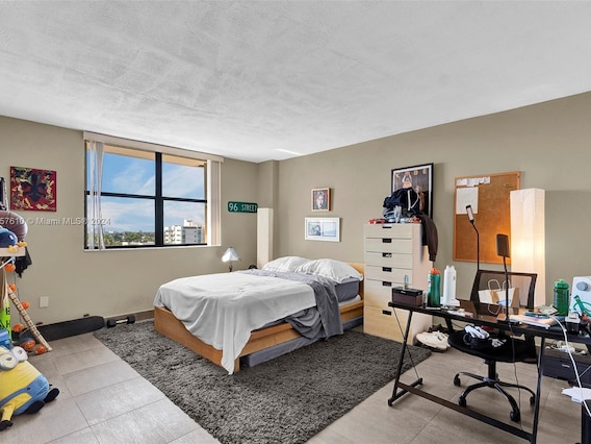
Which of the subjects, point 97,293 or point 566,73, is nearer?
point 566,73

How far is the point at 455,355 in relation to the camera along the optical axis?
3077 millimetres

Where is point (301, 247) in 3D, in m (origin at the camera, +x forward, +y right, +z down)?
(5.41, 0.10, 0.43)

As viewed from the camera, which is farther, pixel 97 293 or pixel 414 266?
pixel 97 293

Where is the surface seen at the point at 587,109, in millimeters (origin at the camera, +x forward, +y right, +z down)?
(2773, 2619, -1003)

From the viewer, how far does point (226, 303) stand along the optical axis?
2907 mm

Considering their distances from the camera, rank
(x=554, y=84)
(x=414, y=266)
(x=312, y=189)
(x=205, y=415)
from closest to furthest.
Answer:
(x=205, y=415)
(x=554, y=84)
(x=414, y=266)
(x=312, y=189)

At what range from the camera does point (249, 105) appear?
10.6ft

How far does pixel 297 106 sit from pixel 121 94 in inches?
63.7

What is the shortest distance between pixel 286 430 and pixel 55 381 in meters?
2.04

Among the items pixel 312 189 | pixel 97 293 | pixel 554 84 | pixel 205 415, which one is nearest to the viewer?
pixel 205 415

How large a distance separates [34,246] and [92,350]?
148cm

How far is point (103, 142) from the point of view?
433 cm

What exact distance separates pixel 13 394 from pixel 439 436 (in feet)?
9.10

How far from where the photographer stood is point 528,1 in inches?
66.0

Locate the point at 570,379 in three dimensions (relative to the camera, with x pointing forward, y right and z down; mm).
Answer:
(2467, 2191, 1254)

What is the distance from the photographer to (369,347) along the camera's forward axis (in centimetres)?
332

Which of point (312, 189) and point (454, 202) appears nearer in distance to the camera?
point (454, 202)

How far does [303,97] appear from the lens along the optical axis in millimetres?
3021

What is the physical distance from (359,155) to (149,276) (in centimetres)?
348

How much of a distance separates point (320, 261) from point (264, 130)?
185 cm

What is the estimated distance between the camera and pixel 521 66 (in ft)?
7.71

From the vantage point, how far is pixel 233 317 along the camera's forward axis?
2.83m
